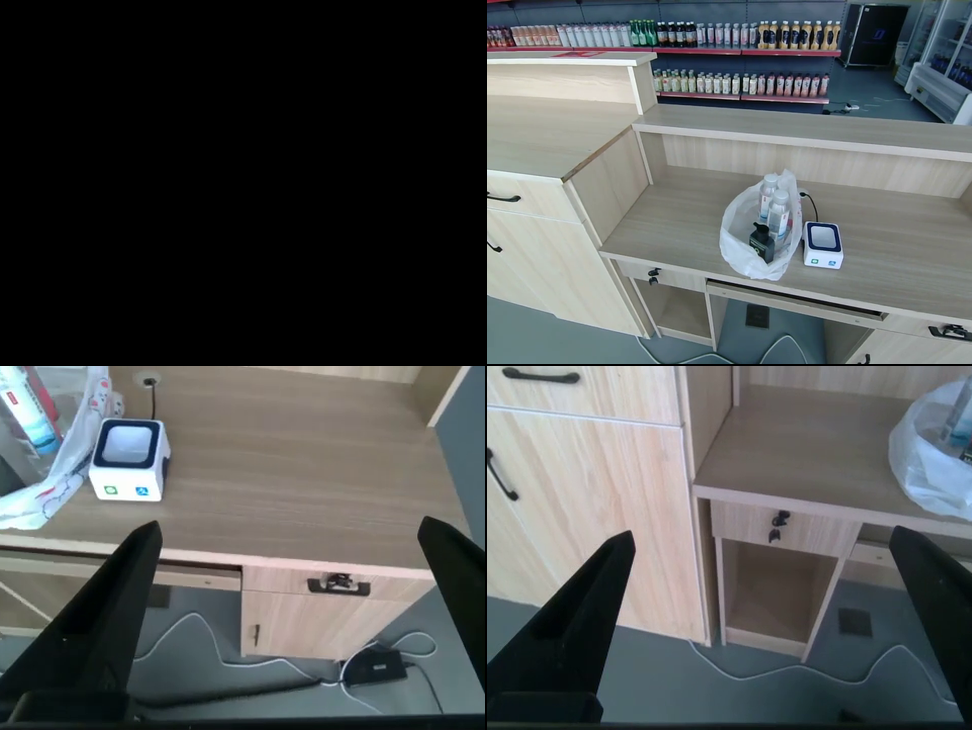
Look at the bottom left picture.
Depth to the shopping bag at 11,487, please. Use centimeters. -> It's about 46.2 cm away.
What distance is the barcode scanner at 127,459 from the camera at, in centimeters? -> Roughly 47.9 cm from the viewpoint.
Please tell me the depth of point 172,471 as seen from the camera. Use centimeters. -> Somewhere near 55.3 cm.
